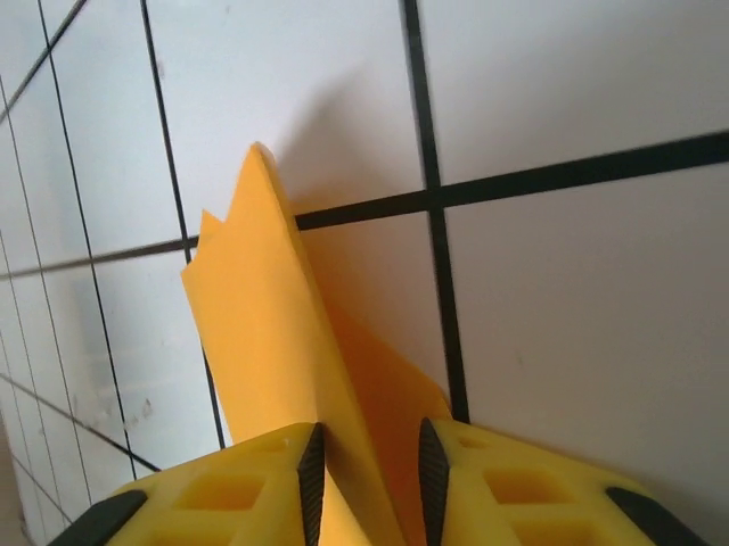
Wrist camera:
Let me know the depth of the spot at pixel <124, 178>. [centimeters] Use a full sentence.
From the viewpoint of this photo, the spot at pixel <124, 178> is 17.6 cm away.
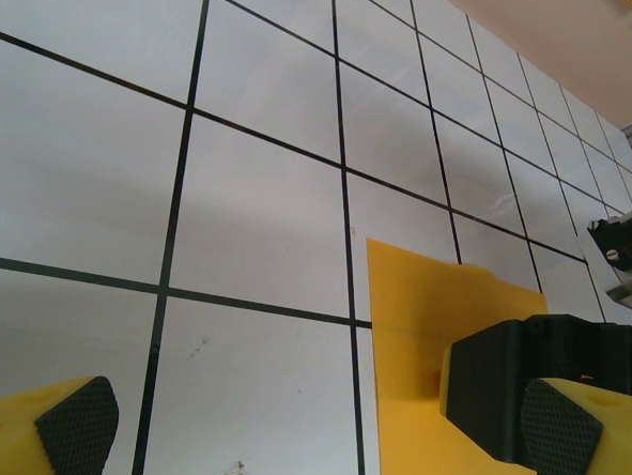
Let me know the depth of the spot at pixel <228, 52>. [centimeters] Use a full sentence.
From the viewpoint of this photo, the spot at pixel <228, 52> is 25.2 cm away.
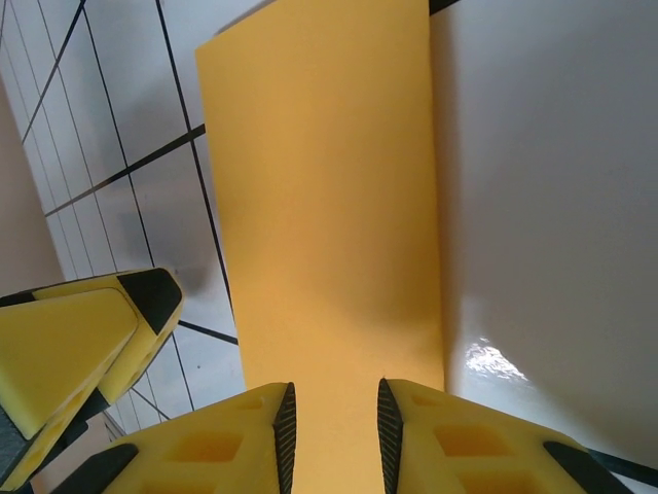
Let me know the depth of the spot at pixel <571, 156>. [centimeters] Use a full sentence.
From the viewpoint of this photo, the spot at pixel <571, 156> is 7.4 cm away.
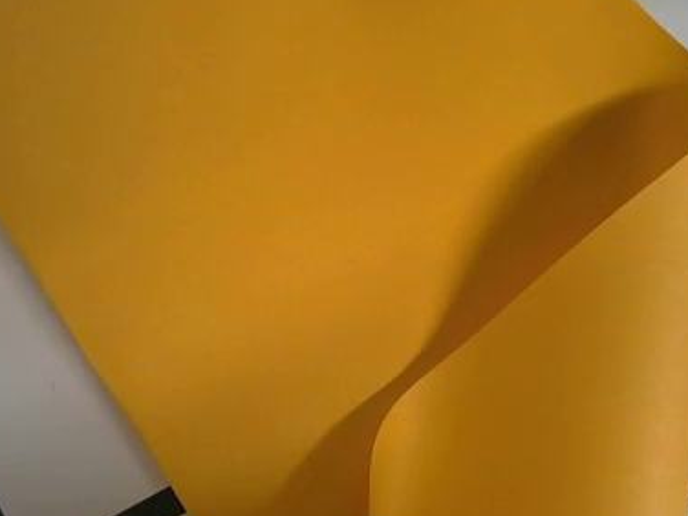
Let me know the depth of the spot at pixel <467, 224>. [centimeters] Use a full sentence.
From the viewpoint of this photo, the spot at pixel <467, 224> is 10.3 cm away.
